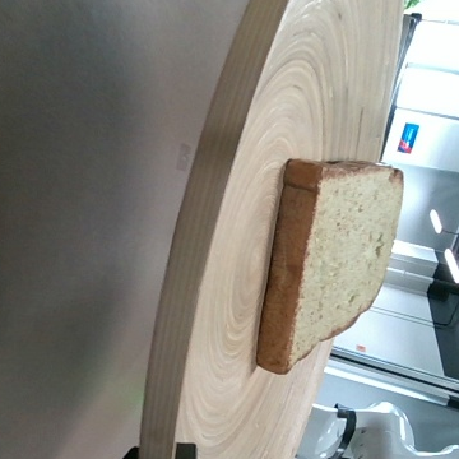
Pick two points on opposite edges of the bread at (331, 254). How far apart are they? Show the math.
Actual size ≈ 8.9 cm
Opposite edges: (318, 342), (346, 162)
Size in pixels = sqrt((346 - 318)^2 + (342 - 162)^2) = 182 px
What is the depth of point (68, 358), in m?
0.320
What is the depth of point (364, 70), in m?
0.239
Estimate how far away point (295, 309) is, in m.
0.215
